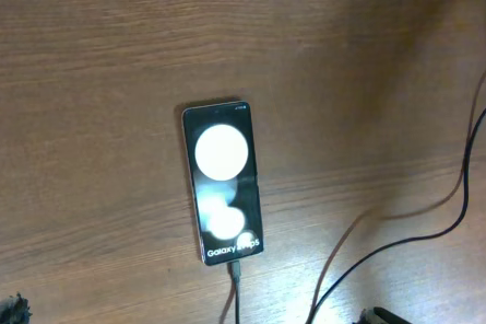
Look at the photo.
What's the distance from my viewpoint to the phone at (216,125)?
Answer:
Approx. 0.353 meters
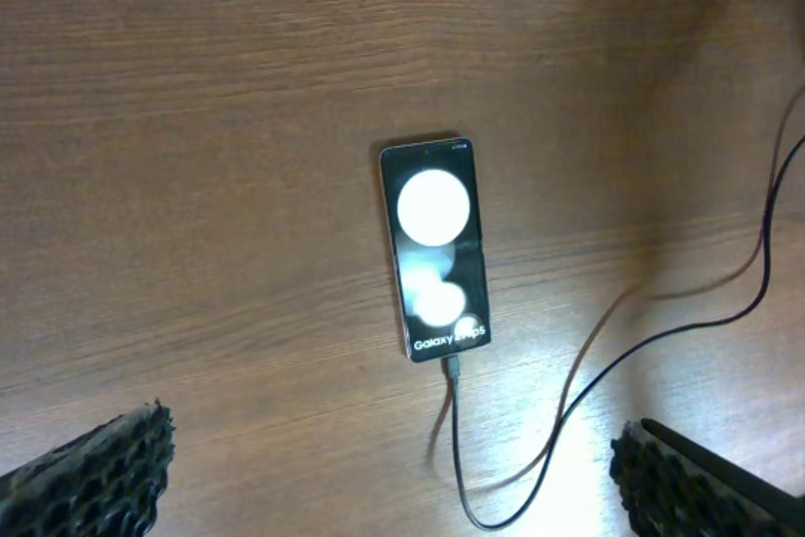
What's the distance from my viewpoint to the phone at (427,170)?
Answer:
Approx. 0.353 meters
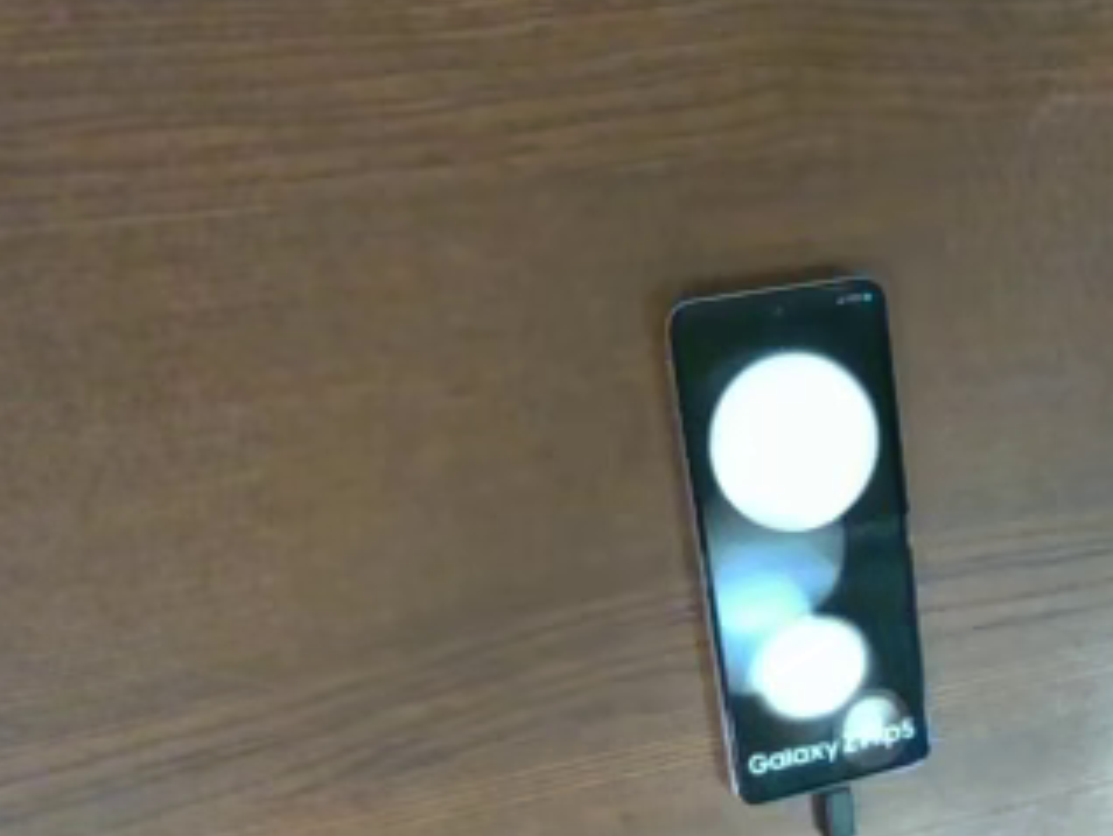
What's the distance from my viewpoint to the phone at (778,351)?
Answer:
Approx. 0.353 meters
